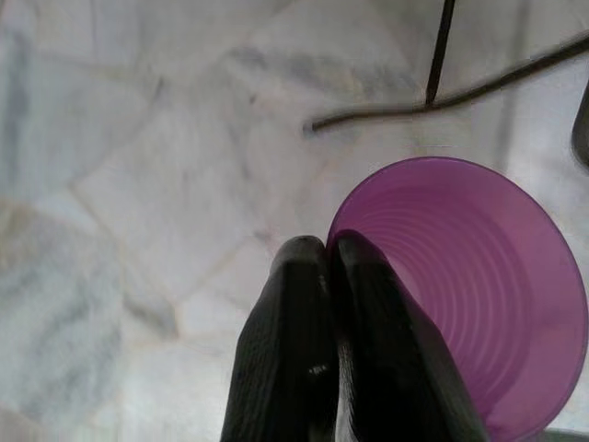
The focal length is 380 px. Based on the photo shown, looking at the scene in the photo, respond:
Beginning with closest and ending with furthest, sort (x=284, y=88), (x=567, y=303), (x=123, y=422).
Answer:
(x=567, y=303)
(x=123, y=422)
(x=284, y=88)

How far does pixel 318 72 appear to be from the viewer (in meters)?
0.78

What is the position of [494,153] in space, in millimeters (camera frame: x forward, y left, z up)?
(713, -377, 129)

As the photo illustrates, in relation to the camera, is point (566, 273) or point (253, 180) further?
point (253, 180)

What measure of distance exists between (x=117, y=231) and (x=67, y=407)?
0.31 metres

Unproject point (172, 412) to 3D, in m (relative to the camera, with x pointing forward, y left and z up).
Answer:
(0.629, 0.211, -0.324)

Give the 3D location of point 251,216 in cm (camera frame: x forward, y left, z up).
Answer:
(69.2, 8.4, 0.7)

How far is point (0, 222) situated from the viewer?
0.73m

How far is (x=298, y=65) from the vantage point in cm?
78.6

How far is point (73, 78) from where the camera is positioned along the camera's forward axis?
80.0 centimetres

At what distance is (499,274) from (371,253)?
7.3 cm

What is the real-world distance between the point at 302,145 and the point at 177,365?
45.7cm

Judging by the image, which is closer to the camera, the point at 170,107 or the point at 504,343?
the point at 504,343

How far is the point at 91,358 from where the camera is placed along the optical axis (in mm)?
652

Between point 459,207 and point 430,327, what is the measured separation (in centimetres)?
7.3

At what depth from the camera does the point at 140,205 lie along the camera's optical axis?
27.94 inches

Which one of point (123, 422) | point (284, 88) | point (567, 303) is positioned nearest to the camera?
point (567, 303)

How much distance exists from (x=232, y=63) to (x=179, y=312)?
515 millimetres

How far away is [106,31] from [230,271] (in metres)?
0.60

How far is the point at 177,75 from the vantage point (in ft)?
2.58

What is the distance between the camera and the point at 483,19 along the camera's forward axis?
0.82 m

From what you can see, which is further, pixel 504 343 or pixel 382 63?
pixel 382 63

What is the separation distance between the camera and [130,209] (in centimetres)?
71.0
